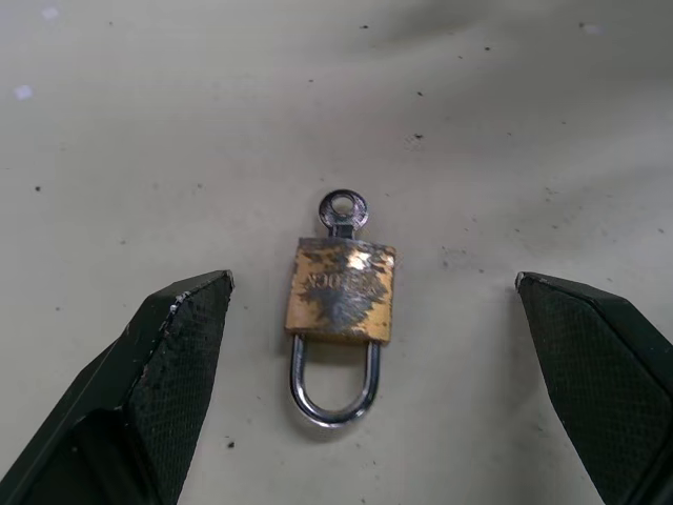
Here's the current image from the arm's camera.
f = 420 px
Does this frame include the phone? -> no
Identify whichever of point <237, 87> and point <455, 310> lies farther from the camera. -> point <237, 87>
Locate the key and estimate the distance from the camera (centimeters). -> <343, 210>, 11 cm
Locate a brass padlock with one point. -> <339, 289>
